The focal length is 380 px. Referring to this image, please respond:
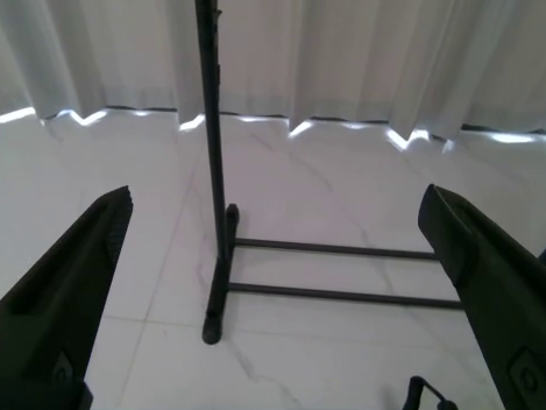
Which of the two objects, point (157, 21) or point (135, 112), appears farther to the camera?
point (135, 112)

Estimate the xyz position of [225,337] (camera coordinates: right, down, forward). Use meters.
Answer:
(-0.104, 0.288, 0.815)

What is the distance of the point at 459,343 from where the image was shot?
2.783 feet

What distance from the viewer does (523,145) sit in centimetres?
142.7

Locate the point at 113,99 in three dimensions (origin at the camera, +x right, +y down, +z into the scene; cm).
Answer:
(-61.1, -40.5, 140.5)

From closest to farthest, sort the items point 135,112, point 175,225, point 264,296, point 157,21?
1. point 264,296
2. point 175,225
3. point 157,21
4. point 135,112

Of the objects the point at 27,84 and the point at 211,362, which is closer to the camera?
the point at 211,362

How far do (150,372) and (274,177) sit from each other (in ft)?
2.251

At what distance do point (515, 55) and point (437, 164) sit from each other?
0.402m

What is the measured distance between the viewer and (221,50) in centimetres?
125.3

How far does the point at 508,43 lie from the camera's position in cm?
120.4

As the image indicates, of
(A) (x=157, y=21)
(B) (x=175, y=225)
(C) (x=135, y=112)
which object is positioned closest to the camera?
(B) (x=175, y=225)

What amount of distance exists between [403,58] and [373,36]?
135mm

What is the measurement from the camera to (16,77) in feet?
4.226

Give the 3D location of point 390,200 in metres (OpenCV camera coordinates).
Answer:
(0.356, -0.012, 1.176)

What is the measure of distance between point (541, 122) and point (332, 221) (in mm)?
905

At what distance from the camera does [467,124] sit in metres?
1.424

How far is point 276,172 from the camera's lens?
1.240 metres

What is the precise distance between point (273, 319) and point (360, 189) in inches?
21.25

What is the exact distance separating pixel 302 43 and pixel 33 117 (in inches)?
41.26

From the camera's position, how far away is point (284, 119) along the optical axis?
4.742 ft

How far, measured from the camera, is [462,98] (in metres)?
1.293

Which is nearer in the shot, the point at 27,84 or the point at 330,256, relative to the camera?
the point at 330,256
